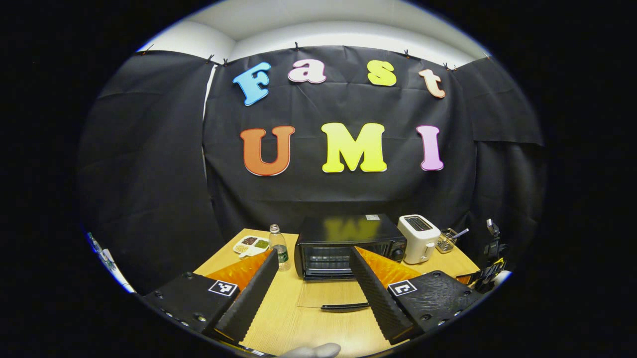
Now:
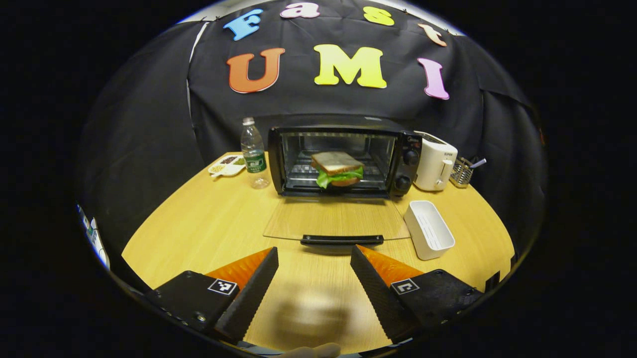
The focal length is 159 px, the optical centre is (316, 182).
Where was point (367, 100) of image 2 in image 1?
[369, 186]
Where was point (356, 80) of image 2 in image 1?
[359, 166]
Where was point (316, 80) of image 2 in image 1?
[324, 168]
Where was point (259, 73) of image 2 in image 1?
[271, 155]
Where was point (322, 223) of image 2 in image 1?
[333, 299]
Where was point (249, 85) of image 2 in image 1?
[263, 167]
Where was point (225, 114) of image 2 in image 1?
[241, 193]
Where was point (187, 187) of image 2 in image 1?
[215, 261]
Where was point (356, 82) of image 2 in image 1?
[359, 168]
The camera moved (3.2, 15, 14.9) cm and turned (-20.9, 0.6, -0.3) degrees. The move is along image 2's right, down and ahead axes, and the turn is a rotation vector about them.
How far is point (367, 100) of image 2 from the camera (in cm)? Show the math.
Same point in image 1: (369, 186)
Lens distortion: too large to triangulate
Depth ≈ 60.5 cm
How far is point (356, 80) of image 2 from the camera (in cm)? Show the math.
Same point in image 1: (359, 166)
Lens distortion: too large to triangulate
Depth ≈ 56.9 cm
